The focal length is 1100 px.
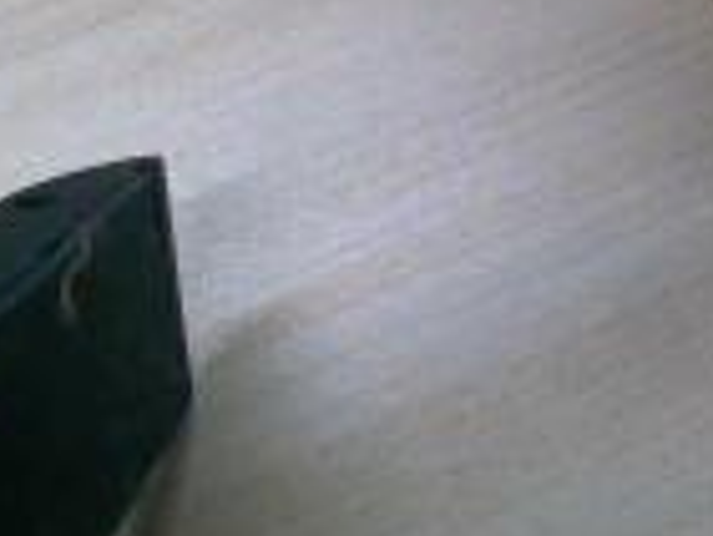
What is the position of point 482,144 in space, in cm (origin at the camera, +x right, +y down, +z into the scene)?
(1.2, -1.2, 10.6)

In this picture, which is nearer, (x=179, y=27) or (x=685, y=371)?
(x=685, y=371)

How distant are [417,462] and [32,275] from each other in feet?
0.123

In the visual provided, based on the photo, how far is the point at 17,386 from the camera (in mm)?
72

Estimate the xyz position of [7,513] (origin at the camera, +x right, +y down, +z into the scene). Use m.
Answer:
(-0.020, 0.014, 0.072)

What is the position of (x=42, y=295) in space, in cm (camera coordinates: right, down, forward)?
(-1.8, 0.1, 7.3)

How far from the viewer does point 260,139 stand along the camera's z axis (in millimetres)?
111

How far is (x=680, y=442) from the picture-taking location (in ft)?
0.300

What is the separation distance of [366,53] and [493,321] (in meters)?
0.032

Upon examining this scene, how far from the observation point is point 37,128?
4.60 inches

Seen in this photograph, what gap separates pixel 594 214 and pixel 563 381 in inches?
0.63

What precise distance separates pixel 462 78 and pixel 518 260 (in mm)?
20

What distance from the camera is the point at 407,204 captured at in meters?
0.105

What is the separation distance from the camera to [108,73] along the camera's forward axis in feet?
0.386

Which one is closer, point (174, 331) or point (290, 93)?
point (174, 331)

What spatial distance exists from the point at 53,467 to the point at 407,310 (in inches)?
1.39

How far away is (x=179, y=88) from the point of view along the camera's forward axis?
0.115 m

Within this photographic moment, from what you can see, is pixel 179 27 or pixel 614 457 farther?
pixel 179 27

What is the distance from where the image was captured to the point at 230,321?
0.344ft

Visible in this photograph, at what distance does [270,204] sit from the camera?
108mm
